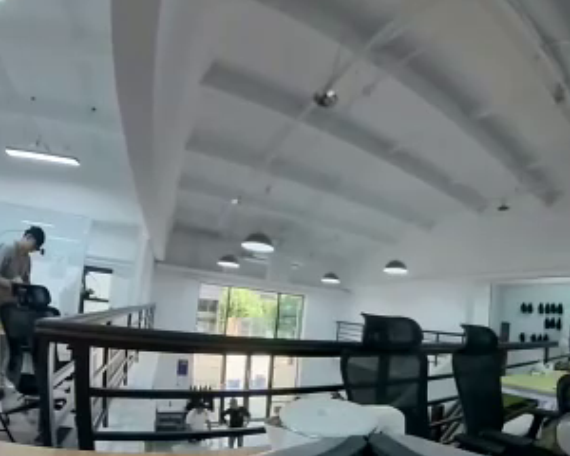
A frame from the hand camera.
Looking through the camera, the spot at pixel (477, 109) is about 279.6 centimetres away.
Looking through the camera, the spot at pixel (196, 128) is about 438.5 centimetres away.
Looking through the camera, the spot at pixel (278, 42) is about 280.6 centimetres away.
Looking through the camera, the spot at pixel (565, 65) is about 163.9 centimetres away.
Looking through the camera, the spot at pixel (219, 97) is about 368.7 centimetres away.
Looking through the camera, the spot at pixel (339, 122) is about 384.4 centimetres away.
